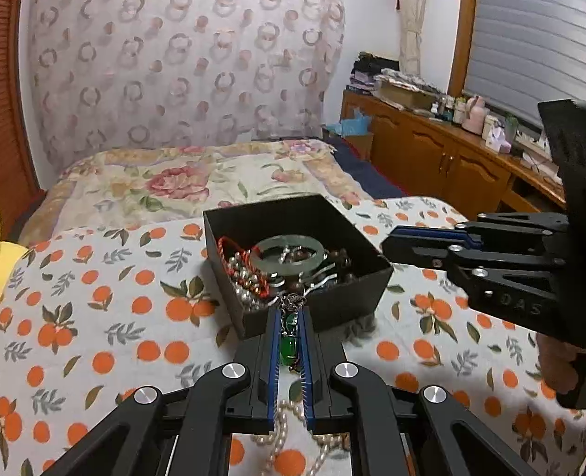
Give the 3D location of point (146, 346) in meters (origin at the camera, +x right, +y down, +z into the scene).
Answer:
(-0.119, 0.087, 0.197)

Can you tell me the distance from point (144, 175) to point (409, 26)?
2.07 m

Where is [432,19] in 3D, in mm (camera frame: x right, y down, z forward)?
(1057, -1655, 1481)

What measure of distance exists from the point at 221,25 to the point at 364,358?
206.5cm

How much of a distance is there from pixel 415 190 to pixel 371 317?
1.59 m

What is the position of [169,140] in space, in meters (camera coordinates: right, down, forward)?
(-0.885, -0.707, 1.834)

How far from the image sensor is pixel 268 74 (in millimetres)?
1819

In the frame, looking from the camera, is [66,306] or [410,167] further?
[410,167]

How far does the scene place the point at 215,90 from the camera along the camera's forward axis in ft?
5.79

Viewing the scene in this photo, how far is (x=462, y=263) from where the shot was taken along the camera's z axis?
0.422 feet

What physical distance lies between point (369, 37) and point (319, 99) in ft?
2.38

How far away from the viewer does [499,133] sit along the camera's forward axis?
1.13 metres

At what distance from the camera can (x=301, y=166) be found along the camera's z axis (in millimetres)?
1223

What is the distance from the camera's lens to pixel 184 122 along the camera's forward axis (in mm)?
1808

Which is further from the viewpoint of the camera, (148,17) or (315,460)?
(148,17)

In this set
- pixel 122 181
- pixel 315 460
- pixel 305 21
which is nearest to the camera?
pixel 315 460

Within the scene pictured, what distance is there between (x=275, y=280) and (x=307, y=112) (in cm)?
210.0

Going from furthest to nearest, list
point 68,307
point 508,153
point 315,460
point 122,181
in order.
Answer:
point 508,153 → point 122,181 → point 68,307 → point 315,460

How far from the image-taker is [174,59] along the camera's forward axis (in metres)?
1.51

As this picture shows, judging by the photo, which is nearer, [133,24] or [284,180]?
[284,180]

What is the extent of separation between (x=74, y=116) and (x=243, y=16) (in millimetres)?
1344

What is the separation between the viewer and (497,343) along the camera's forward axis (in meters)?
0.23

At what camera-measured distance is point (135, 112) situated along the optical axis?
160.5 cm
